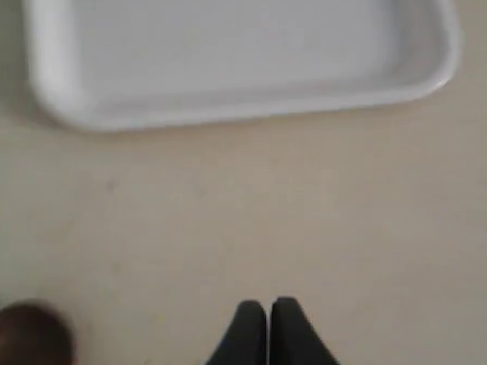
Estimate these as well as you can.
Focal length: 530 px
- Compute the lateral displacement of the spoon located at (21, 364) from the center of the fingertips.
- 0.093 meters left.
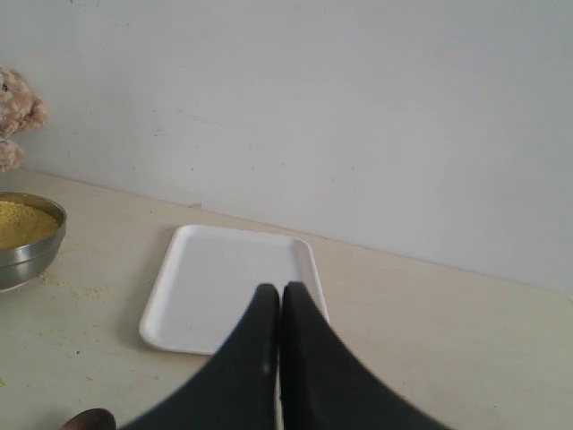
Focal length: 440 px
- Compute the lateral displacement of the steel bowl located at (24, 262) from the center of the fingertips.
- 0.249 meters left.
